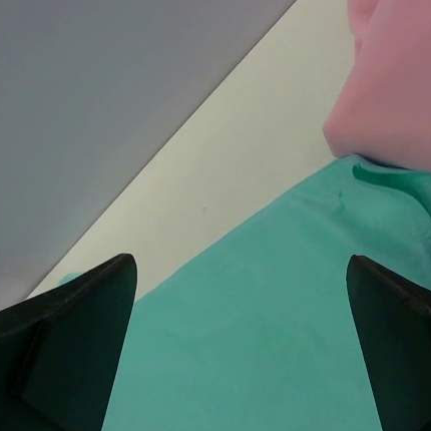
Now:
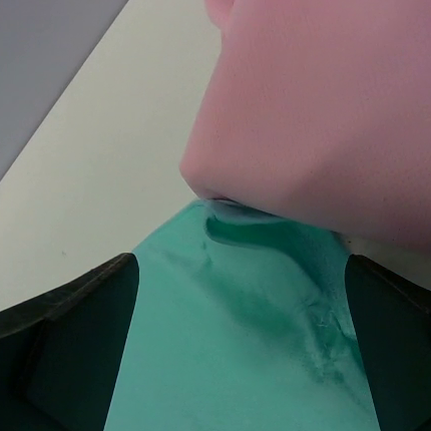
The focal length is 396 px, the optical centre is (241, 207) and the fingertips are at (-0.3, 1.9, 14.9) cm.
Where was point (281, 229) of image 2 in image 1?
[408, 177]
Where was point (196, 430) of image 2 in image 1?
[315, 339]
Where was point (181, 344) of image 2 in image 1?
[312, 271]
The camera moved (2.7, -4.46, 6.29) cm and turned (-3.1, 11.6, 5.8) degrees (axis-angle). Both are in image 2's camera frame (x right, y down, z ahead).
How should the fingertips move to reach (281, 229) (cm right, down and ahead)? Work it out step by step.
Same point in image 1: (408, 177)
Lens distortion: small
With the camera's turn undone = (408, 177) rotated by (3.1, -11.6, -5.8) degrees = (316, 146)
Parallax in y = 146 - 229 = -83 px
Pixels from centre = 146 - 207 = -61 px
Depth = (focal length * move down - pixels from centre * move ahead) / parallax = (396 * (-4.46) - (-61) * 6.29) / (-83) = (-1766.16 - (-383.69)) / (-83) = -1382.47 / (-83) = 16.7 cm
Right of the camera = (x - centre x) * depth / focal length = (281 - 241) * 16.7 / 396 = 1.7 cm
Down from the camera = (y - centre y) * depth / focal length = (229 - 207) * 16.7 / 396 = 0.9 cm
From the fingertips = (right, down, depth) - fingertips = (1.7, 0.9, 16.7) - (-0.3, 1.9, 14.9) = (2.0, -1.0, 1.8) cm
Is that point where the fingertips would close? no
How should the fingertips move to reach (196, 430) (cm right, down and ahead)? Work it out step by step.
Same point in image 1: (315, 339)
Lens distortion: small
With the camera's turn undone = (315, 339) rotated by (3.1, -11.6, -5.8) degrees = (245, 309)
Parallax in y = 309 - 430 = -121 px
Pixels from centre = 309 - 207 = 102 px
Depth = (focal length * move down - pixels from centre * move ahead) / parallax = (396 * (-4.46) - 102 * 6.29) / (-121) = (-1766.16 - 641.58) / (-121) = -2407.74 / (-121) = 19.9 cm
Right of the camera: about -2.3 cm
Down from the camera: about 11.4 cm
From the fingertips = (right, down, depth) - fingertips = (-2.3, 11.4, 19.9) - (-0.3, 1.9, 14.9) = (-2.0, 9.5, 5.0) cm
Is that point where the fingertips would close? no
